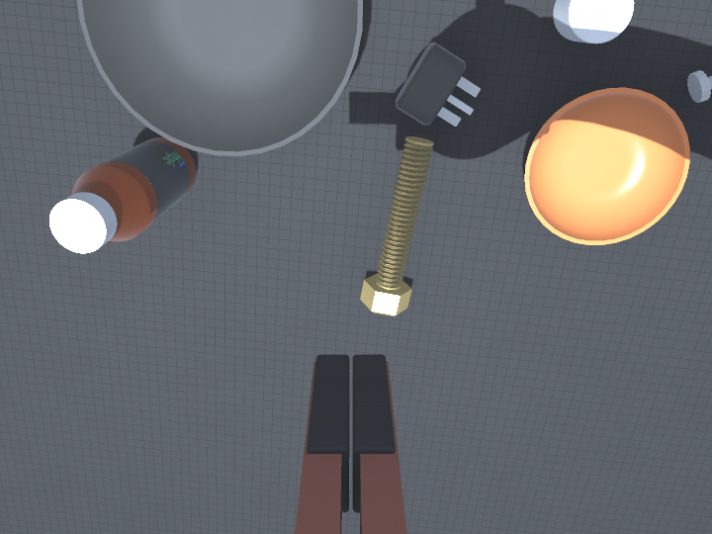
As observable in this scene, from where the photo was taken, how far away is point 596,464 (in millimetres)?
501

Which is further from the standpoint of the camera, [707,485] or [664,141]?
[707,485]

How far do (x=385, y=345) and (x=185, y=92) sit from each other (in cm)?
23.8

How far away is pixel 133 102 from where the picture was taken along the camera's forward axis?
14.30 inches

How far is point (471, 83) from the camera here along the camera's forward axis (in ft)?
1.23

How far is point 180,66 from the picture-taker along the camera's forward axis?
1.260ft

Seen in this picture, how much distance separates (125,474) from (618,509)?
1.464 feet

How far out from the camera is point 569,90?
383 mm

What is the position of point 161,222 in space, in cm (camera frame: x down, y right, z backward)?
(-3.3, -14.5, -43.7)

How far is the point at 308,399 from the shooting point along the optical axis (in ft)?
1.61

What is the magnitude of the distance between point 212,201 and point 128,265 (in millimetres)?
89

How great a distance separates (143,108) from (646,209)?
33.6 cm

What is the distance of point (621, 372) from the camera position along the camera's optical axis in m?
0.46

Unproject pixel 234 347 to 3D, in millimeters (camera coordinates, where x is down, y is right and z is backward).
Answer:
(66, -99, -476)

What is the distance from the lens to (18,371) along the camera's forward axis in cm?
49.8

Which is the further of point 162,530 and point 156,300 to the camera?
point 162,530

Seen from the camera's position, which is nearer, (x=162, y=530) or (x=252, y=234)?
(x=252, y=234)
